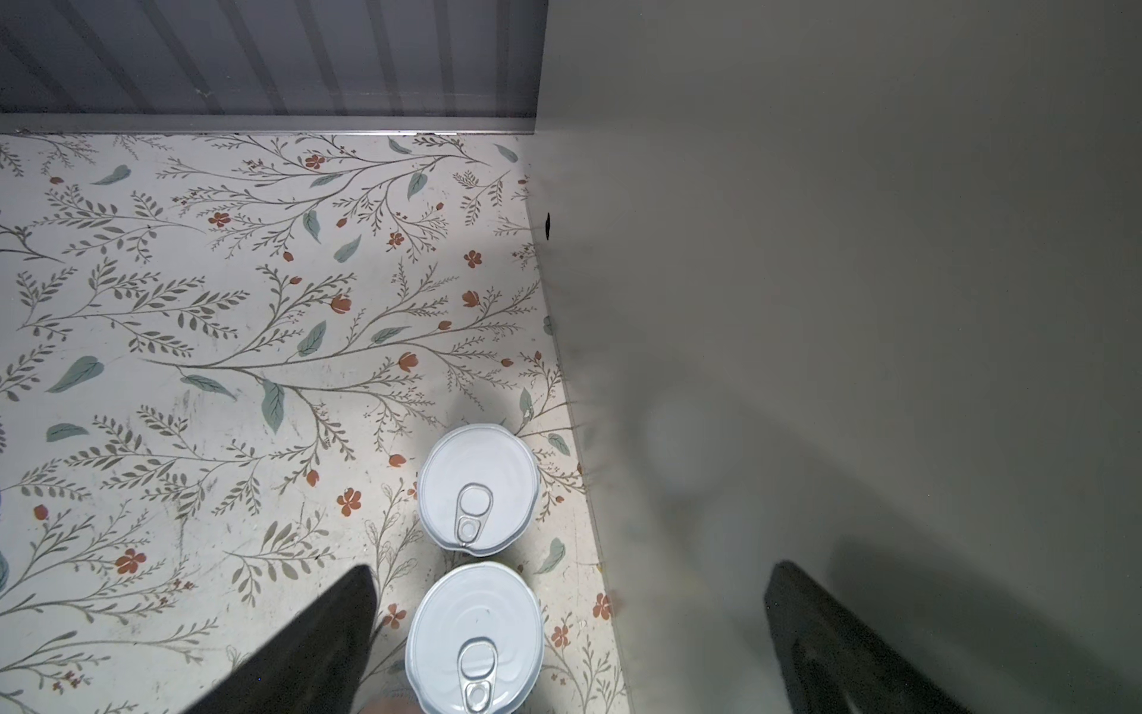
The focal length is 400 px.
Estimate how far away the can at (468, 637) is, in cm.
22.1
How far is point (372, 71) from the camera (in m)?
0.398
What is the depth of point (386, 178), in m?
0.388
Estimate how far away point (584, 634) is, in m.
0.286
